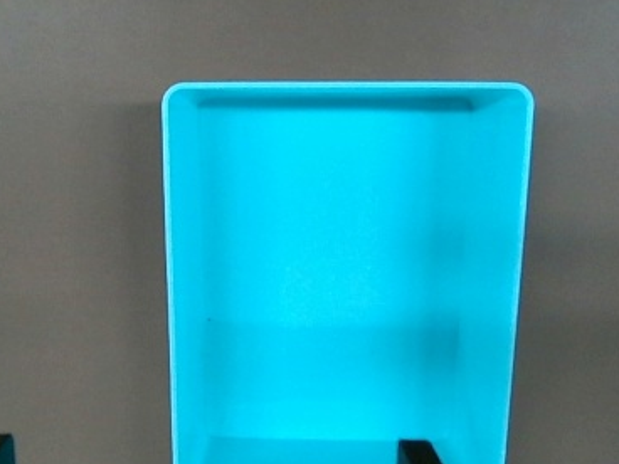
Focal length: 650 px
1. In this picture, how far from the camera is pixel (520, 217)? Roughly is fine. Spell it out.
four hundred twenty-seven millimetres
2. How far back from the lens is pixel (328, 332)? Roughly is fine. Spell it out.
five hundred fifty-three millimetres
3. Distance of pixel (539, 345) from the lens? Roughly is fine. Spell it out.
five hundred sixty-seven millimetres
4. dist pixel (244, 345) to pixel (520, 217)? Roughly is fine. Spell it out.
two hundred fifty-one millimetres
